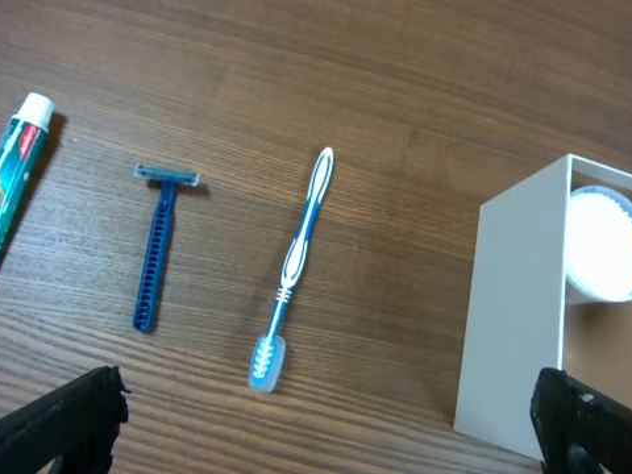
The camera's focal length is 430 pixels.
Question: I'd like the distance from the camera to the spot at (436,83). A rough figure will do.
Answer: About 387 mm

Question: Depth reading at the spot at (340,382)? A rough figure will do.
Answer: About 302 mm

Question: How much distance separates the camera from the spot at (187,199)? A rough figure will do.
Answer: About 315 mm

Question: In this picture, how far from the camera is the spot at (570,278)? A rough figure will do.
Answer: About 269 mm

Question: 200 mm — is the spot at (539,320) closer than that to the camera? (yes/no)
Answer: No

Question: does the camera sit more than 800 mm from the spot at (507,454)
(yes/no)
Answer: No

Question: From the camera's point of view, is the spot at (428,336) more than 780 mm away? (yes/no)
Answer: No

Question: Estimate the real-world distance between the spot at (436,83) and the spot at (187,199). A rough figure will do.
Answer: About 244 mm

